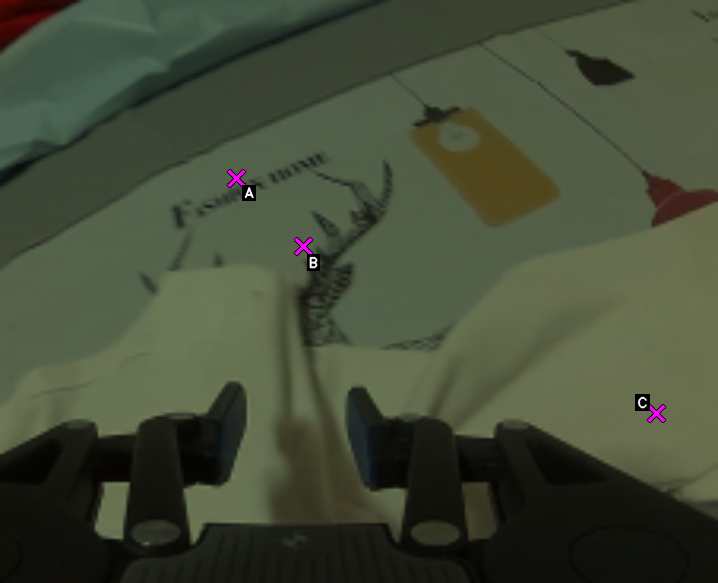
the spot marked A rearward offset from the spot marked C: 15.1 cm
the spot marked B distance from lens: 29.8 cm
